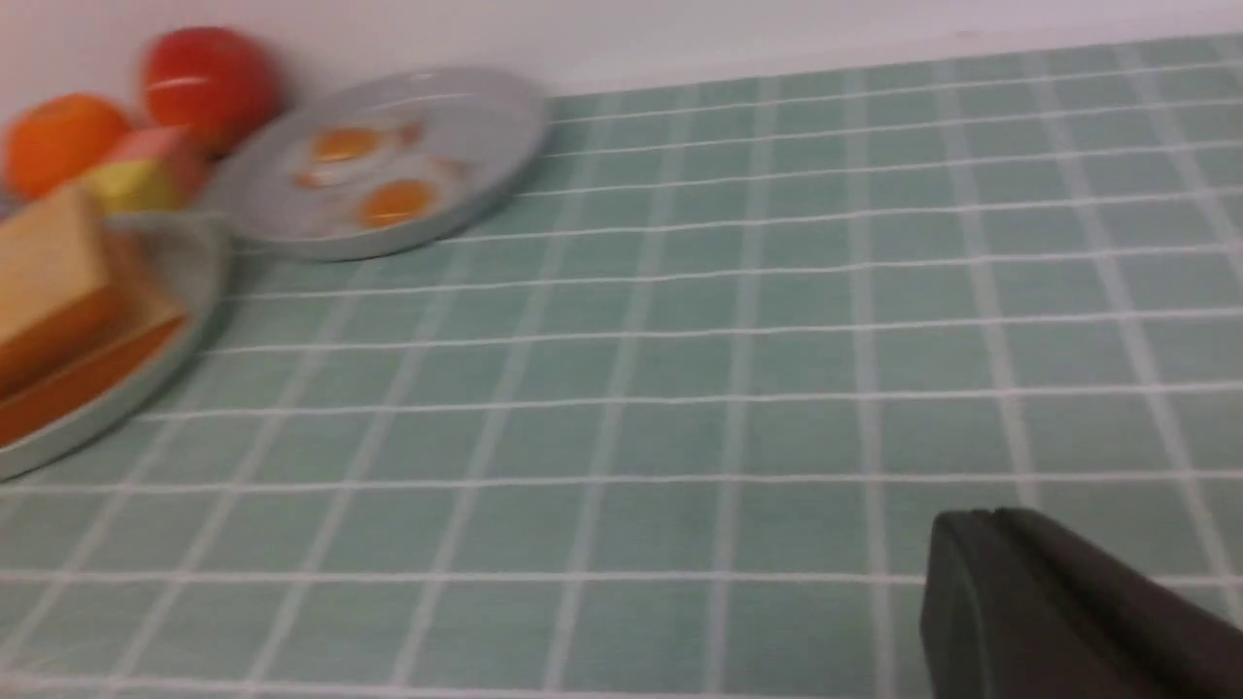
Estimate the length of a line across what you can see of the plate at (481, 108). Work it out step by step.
True size: about 19.2 cm
Edge pixels: (224, 213), (548, 118)
Size in the image = sqrt((548 - 224)^2 + (213 - 118)^2) = 338 px
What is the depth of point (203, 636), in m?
0.30
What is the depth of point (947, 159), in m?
0.44
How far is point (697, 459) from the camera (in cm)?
32.2
